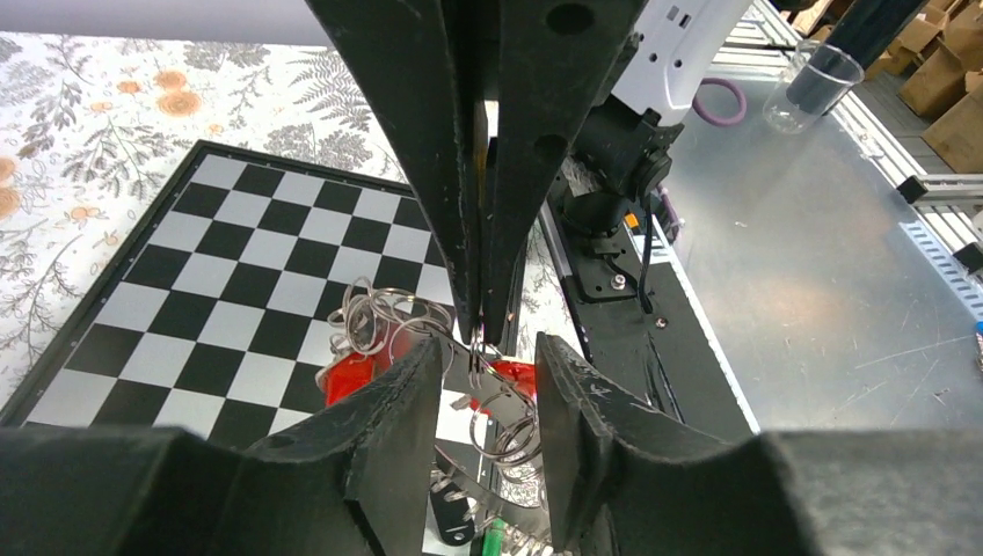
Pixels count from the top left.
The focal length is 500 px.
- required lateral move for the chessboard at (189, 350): left
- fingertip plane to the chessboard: 0.11 metres
